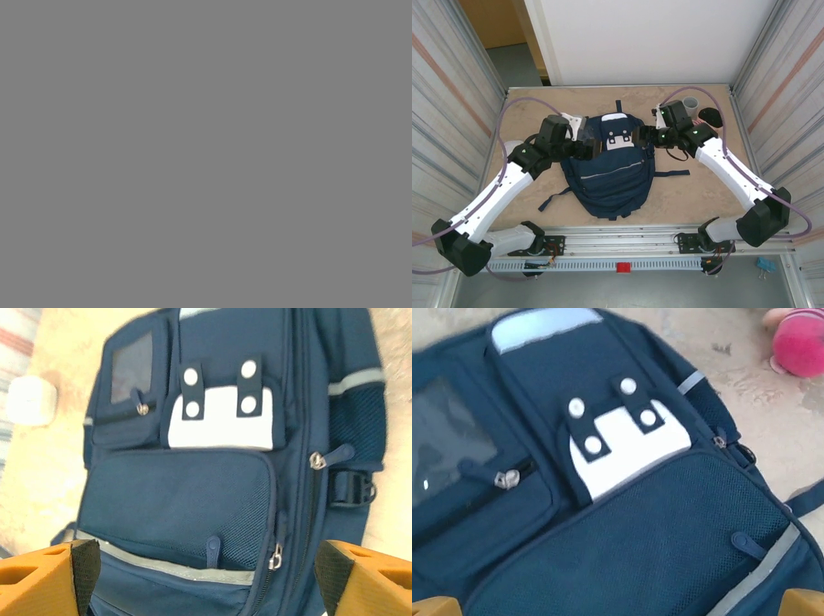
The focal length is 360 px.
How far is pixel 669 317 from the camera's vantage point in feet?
1.598

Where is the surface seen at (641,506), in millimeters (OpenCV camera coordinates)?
(18, 33, 267)

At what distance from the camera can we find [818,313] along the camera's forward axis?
1.535 ft

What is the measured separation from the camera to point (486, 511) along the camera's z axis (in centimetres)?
24.9

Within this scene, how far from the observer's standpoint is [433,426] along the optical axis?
0.878 feet

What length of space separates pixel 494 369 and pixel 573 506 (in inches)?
5.19

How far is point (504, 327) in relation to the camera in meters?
0.307

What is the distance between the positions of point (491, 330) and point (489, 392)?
5.6 centimetres

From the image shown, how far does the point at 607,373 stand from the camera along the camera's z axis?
1.059 feet

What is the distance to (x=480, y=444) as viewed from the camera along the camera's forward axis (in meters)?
0.270

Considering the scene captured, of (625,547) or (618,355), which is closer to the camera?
(625,547)

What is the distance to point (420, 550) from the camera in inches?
9.00

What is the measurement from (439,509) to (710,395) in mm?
278

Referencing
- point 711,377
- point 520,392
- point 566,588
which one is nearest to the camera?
point 566,588

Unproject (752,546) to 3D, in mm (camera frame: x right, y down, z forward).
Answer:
(98, 62, 257)

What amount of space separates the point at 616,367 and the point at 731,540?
18.1 centimetres

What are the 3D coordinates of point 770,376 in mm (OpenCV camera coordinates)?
(210, -119, 496)

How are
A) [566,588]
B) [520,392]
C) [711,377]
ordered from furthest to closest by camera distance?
[711,377] → [520,392] → [566,588]

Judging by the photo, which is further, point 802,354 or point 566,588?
point 802,354

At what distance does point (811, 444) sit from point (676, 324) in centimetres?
23.8

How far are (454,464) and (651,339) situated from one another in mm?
235

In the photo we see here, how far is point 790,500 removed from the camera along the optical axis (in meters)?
0.417

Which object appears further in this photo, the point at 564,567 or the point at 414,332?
the point at 414,332
